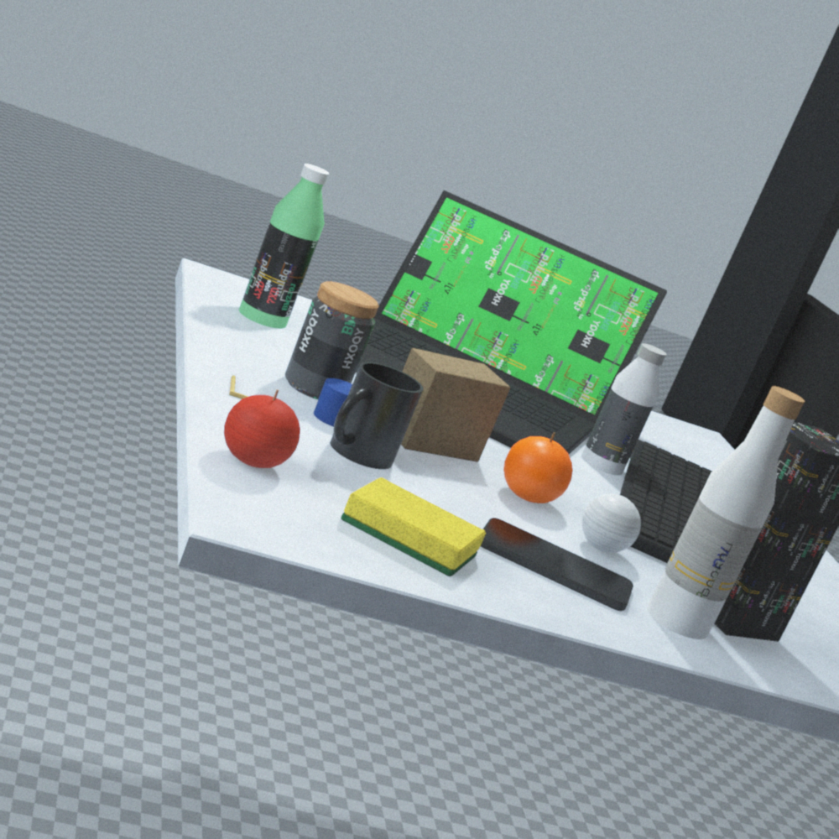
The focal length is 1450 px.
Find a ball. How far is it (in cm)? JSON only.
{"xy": [611, 523], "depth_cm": 138.2}
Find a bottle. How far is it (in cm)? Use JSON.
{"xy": [625, 413], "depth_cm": 163.7}
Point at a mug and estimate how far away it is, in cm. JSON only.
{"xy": [375, 415], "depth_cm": 136.8}
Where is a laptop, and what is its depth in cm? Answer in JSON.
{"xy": [516, 317], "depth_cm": 183.9}
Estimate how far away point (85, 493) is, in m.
2.749
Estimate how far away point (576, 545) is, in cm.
140.2
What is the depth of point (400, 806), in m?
2.173
